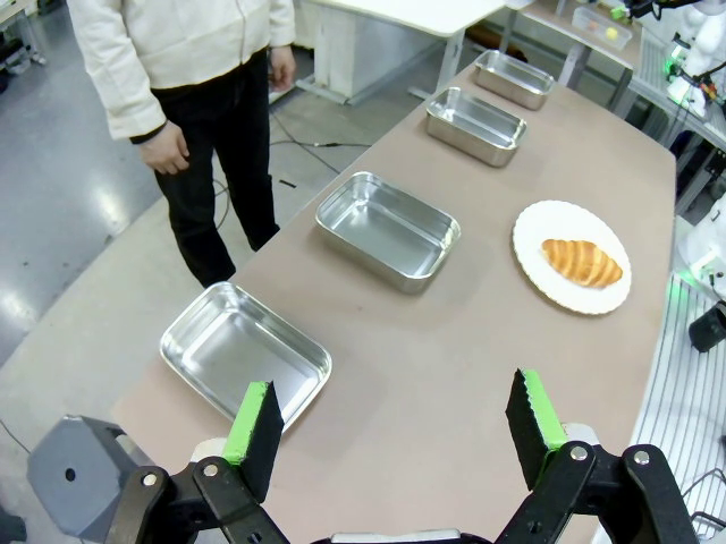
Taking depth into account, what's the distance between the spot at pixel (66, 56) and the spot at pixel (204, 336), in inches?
153.9 in

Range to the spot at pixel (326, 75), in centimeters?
218.1 cm

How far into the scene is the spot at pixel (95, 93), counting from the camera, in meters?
2.267 m

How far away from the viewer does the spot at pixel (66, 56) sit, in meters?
2.639 m

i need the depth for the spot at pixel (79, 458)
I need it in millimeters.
743 mm

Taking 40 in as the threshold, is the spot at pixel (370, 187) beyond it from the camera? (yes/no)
no

